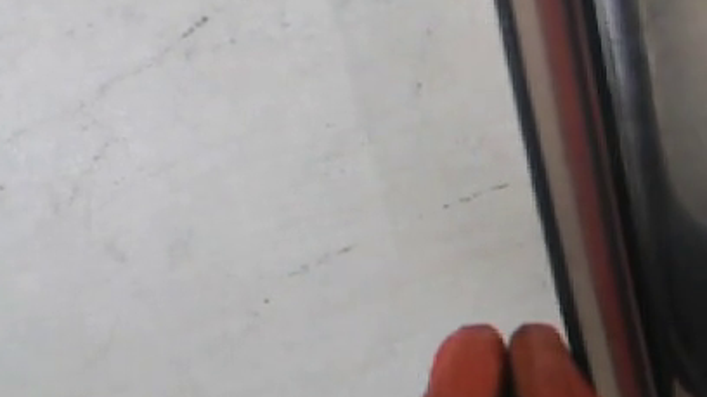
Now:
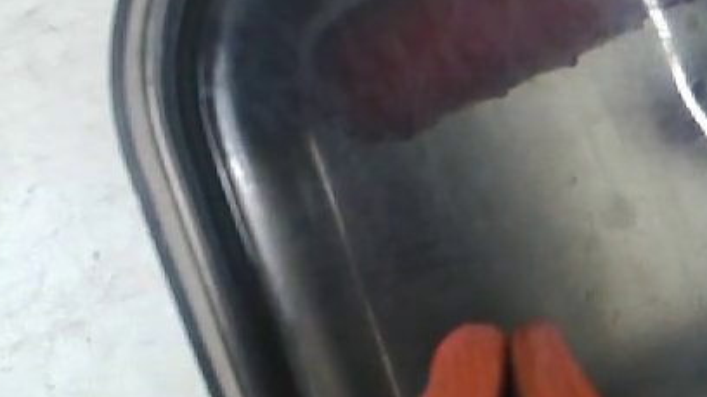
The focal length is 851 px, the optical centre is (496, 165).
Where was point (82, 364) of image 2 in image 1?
[318, 10]
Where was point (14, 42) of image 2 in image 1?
out of view
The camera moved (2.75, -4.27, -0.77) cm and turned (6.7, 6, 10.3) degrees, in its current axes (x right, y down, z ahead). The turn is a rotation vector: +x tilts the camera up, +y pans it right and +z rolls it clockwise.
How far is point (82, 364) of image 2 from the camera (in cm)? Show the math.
Same point in image 1: (318, 10)
Lens distortion: small
Without the rotation = (318, 10) rotated by (-6.7, -6, -10.3) degrees = (209, 150)
Shift in y = 150 - 364 = -214 px
Pixels from centre = 150 - 165 = -15 px
Depth = (focal length · move down - pixels from centre · move ahead) / shift = (851 · (-4.27) - (-15) · (-0.77)) / (-214) = (-3633.77 - 11.55) / (-214) = -3645.32 / (-214) = 17.0 cm
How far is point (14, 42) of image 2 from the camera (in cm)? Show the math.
Same point in image 1: out of view, so can't triangulate
Depth ≈ 16.5 cm
